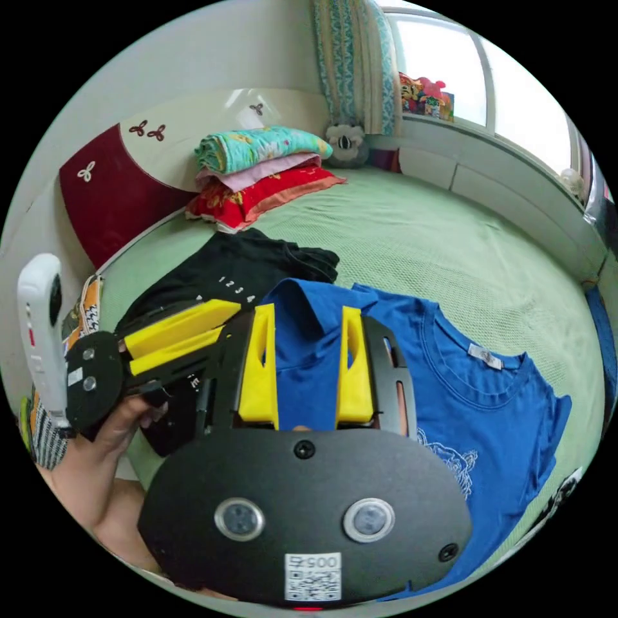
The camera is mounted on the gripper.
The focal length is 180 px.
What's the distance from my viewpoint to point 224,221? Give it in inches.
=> 22 inches.
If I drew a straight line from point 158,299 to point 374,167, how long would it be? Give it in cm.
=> 159 centimeters.
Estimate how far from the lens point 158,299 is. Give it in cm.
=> 29 centimeters.
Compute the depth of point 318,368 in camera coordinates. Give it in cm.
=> 23 centimeters.
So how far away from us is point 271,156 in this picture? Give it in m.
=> 0.56 meters.
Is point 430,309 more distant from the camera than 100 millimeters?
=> Yes.
